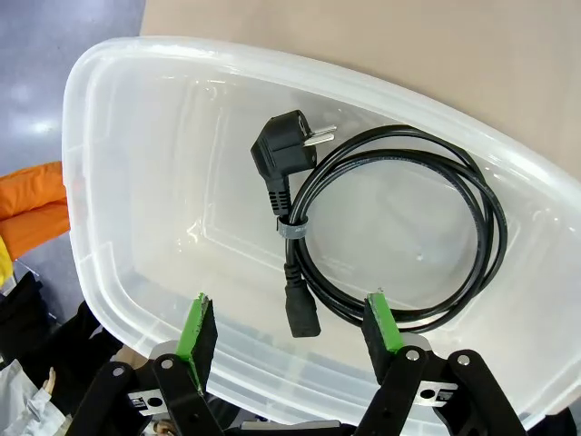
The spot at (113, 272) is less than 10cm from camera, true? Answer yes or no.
no
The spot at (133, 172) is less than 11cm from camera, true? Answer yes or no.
no
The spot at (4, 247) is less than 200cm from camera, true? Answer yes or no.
yes
